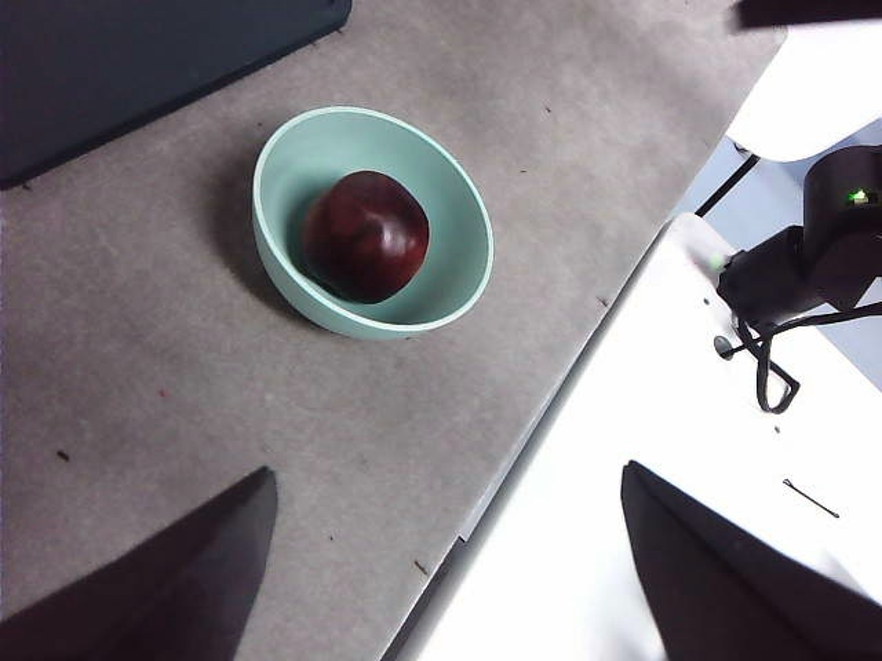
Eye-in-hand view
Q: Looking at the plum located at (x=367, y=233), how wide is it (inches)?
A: My estimate is 2.2in.
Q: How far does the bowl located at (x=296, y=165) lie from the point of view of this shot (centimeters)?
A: Around 31.4cm.
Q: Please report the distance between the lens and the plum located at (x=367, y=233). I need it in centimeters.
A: 28.7cm, roughly.
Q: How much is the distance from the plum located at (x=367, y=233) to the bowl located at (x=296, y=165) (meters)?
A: About 0.060m.
